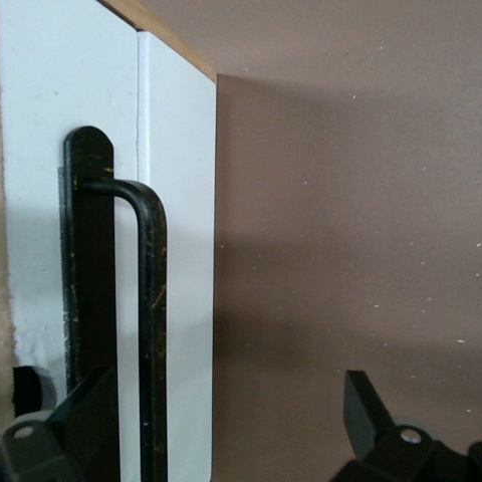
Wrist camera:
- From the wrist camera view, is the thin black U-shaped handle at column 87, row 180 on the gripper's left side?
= Yes
